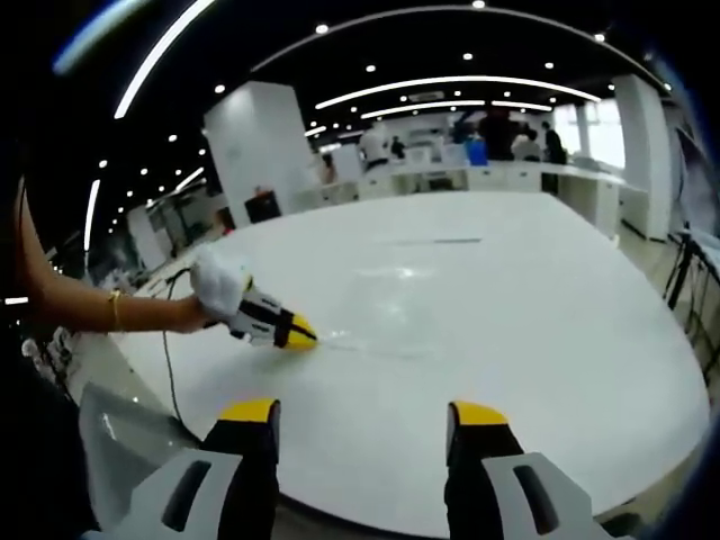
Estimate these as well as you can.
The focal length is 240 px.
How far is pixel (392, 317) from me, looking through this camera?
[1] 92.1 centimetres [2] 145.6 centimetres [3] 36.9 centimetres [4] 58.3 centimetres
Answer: 3
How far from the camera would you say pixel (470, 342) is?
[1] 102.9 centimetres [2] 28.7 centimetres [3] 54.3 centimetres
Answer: 2
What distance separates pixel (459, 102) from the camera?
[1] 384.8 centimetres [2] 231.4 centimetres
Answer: 1
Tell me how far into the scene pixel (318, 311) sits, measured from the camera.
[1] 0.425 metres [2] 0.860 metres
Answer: 1
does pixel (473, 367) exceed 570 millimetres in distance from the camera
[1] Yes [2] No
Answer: 2
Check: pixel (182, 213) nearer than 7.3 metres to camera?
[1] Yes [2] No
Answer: 1
